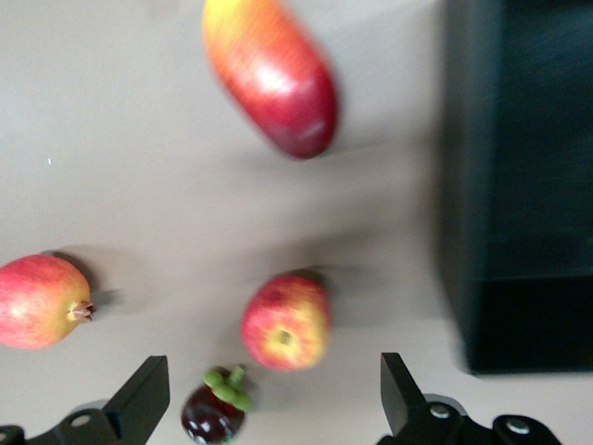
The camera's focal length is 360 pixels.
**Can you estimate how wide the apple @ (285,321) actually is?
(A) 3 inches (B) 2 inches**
(A) 3 inches

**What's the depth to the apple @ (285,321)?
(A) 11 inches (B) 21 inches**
(A) 11 inches

